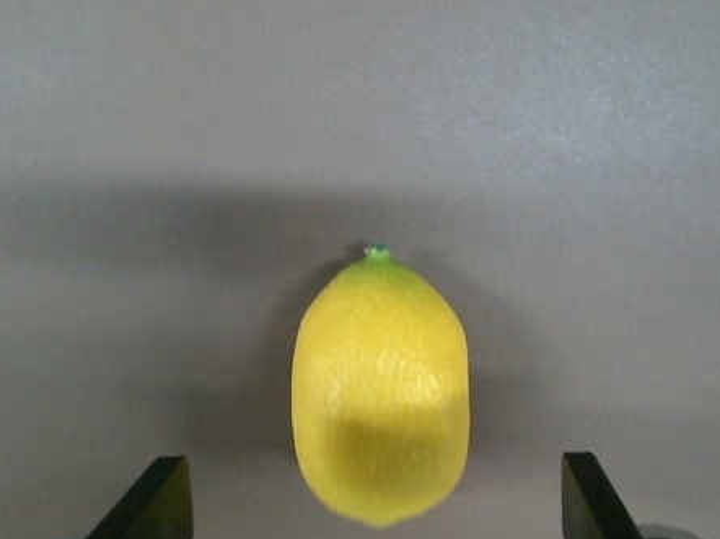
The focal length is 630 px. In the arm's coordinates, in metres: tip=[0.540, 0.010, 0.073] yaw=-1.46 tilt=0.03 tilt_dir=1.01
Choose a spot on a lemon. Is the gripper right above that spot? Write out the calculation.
Lemon: at (380, 370)
Where the gripper would land: (383, 431)
Offset right in the picture ≈ -0.001 m
Offset up in the picture ≈ 0.018 m
Picture right, in the arm's axes = (cos(yaw), sin(yaw)) = (cos(-1.46), sin(-1.46)) = (0.111, -0.994)
Picture up, in the arm's axes = (-sin(yaw), cos(yaw)) = (0.994, 0.111)
Move = offset right × picture right + offset up × picture up = -0.001 × (0.111, -0.994) + 0.018 × (0.994, 0.111) = (0.018, 0.003) m
Goal = tip + move = (0.540, 0.010) + (0.018, 0.003) = (0.558, 0.013) m
Distance to move = √(0.018² + 0.003²) = 0.018 m
Lined up (within 0.02 m)? 0.018 < 0.02, so yes
